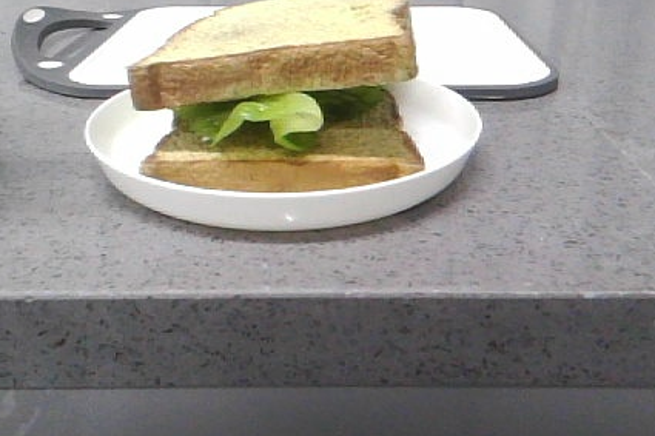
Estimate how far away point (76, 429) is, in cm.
30.4
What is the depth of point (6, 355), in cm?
26.7
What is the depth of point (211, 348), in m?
0.266
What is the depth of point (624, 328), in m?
0.263
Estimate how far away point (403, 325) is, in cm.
26.3
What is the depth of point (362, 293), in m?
0.260
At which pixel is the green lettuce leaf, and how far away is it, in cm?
(216, 120), 31.6 cm
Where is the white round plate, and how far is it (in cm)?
(119, 136), 37.1 cm
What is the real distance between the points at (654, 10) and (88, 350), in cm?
82.4
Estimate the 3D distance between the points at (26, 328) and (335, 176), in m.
0.128
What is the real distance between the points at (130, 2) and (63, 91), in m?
0.426
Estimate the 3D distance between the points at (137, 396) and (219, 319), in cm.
6.3
